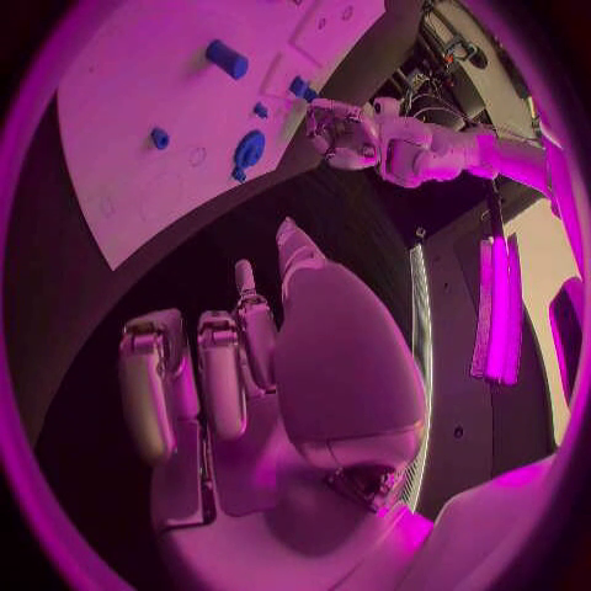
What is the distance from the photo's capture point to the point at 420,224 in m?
2.10

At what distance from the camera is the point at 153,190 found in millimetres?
141

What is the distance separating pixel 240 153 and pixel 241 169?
3.5 centimetres

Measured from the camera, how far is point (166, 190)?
160mm

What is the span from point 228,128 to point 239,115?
21 millimetres

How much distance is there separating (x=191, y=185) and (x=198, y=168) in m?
0.03

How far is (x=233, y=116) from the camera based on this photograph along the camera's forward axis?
159 millimetres

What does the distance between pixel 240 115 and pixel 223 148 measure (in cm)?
4.7

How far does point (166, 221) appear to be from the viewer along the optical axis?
0.651ft

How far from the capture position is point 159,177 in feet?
0.45

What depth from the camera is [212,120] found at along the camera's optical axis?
0.14m

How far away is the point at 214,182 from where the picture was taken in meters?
0.24

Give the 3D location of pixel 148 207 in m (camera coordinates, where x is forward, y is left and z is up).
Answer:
(0.150, 0.177, 0.087)

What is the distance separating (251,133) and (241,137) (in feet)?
0.06

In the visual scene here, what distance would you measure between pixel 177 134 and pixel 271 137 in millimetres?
198

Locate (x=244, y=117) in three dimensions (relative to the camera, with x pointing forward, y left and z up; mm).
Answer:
(175, 65, 198)

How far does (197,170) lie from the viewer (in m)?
0.18

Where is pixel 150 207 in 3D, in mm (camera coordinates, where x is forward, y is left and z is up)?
(153, 177, 88)
